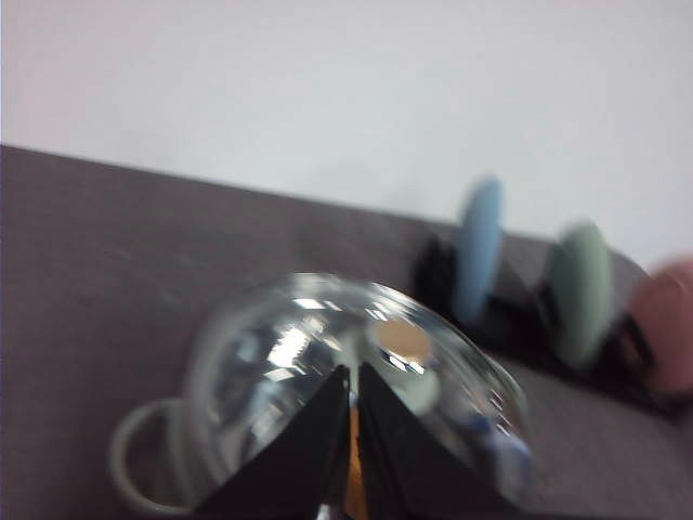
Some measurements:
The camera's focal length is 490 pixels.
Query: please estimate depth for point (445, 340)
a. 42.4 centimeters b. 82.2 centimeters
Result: a
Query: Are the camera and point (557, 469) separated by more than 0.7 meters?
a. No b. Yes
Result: a
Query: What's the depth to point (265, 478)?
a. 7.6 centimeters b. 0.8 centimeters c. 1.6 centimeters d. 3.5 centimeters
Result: a
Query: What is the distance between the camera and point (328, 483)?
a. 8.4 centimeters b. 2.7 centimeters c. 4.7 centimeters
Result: a
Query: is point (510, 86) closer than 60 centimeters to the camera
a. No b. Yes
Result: a
